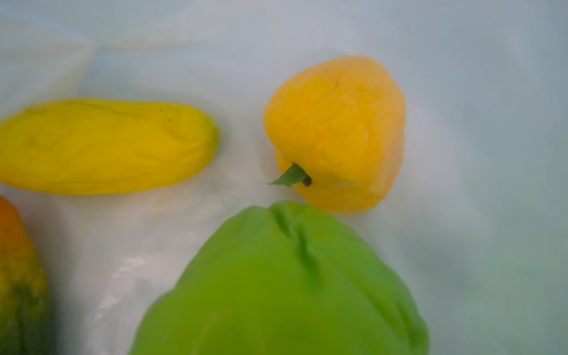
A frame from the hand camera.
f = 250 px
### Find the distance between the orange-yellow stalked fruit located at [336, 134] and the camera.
It's 94 millimetres away.

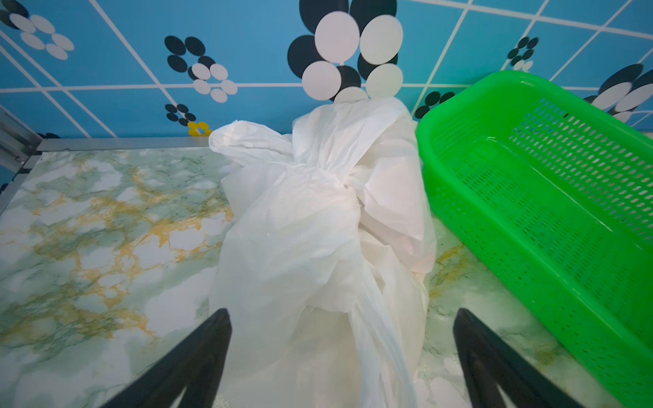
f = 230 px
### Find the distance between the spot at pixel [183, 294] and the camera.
It's 235 millimetres away.

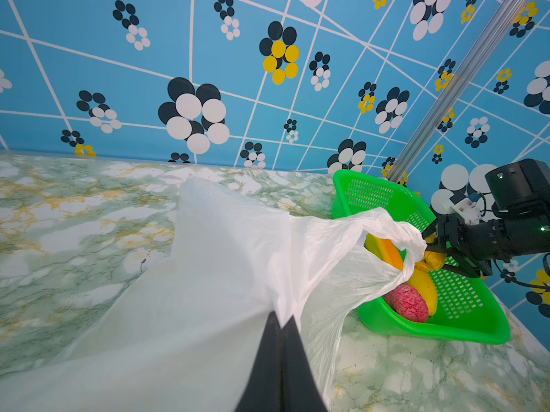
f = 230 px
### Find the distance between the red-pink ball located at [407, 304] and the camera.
It's 393 millimetres away.

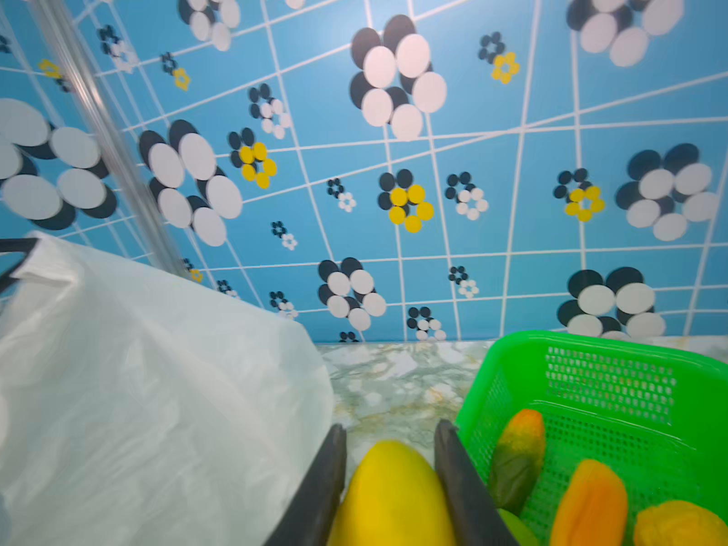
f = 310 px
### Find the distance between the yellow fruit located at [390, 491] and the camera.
It's 72 millimetres away.

